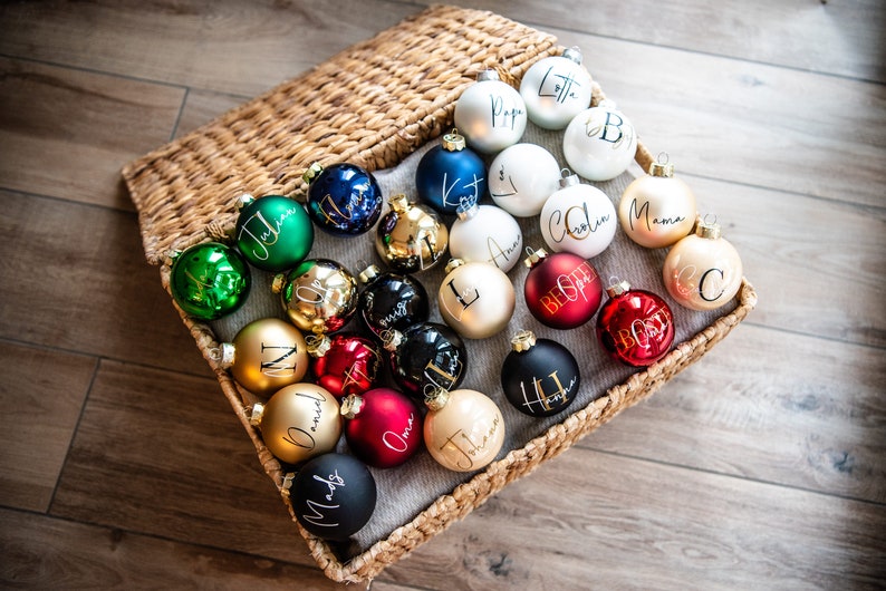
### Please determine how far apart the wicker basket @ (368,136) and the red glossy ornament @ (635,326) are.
Measured in 3D, the distance from the wicker basket @ (368,136) to the red glossy ornament @ (635,326) is 279mm.

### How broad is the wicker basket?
The width of the wicker basket is 407mm.

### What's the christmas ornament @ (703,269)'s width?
For the christmas ornament @ (703,269), the width is 62mm.

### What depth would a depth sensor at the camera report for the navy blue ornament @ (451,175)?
The depth of the navy blue ornament @ (451,175) is 740mm.

